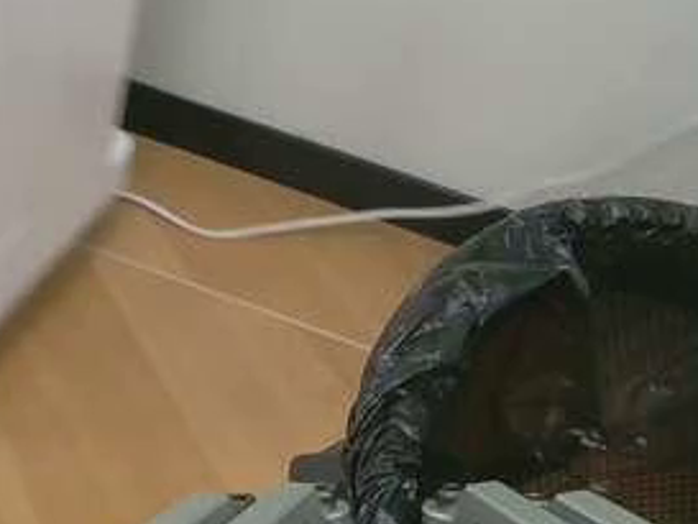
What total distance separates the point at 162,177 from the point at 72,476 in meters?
0.429

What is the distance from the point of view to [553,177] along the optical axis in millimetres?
1035

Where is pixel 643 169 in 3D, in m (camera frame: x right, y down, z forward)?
(0.292, -0.092, 1.010)

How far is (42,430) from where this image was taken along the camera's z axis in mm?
722

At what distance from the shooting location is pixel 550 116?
100.6 cm

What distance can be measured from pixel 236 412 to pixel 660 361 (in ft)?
1.777

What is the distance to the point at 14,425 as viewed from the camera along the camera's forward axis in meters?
0.717

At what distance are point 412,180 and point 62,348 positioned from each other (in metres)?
0.426

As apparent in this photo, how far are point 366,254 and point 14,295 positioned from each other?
402 mm

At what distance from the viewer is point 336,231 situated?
105.4 cm

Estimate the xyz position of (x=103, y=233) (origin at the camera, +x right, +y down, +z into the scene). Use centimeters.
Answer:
(-23.1, -2.6, 94.4)

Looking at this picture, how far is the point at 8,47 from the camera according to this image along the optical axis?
23.05 inches

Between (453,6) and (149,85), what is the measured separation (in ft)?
1.118

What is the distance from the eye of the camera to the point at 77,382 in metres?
0.772

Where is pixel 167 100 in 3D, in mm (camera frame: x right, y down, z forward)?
(-196, -174, 1083)

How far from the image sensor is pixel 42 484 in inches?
26.80

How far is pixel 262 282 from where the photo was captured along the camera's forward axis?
0.947m

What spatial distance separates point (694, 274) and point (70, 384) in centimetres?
58.7
